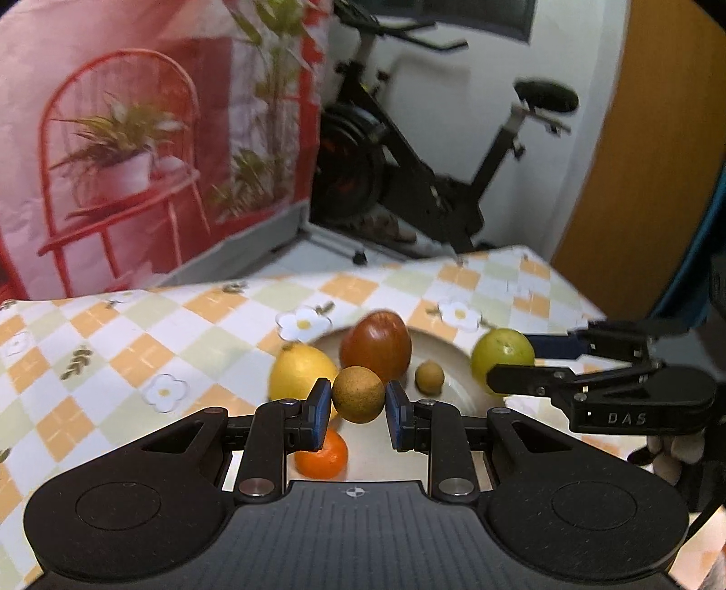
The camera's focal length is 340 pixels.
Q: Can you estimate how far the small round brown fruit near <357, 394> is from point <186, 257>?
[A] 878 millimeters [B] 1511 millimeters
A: [A] 878 millimeters
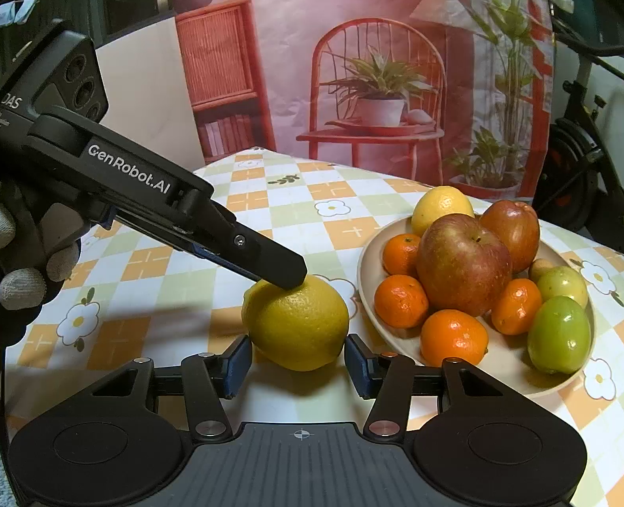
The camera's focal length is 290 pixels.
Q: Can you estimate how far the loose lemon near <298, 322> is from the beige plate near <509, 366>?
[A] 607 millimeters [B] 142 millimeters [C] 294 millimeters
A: [B] 142 millimeters
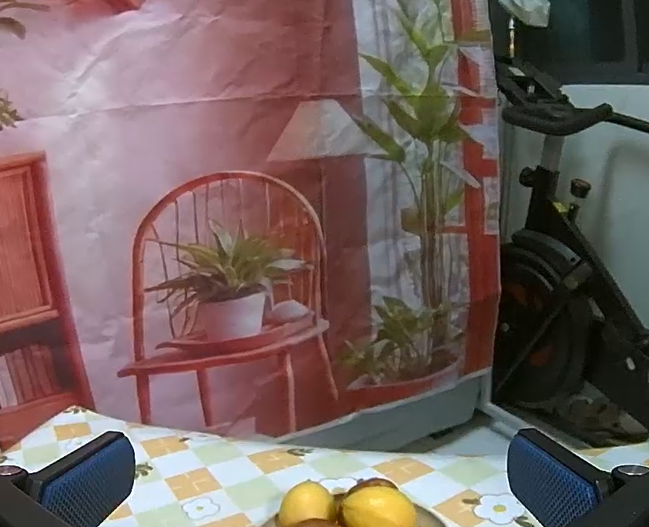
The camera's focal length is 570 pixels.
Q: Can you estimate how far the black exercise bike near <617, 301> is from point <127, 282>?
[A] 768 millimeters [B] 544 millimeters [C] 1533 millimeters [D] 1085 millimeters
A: [D] 1085 millimeters
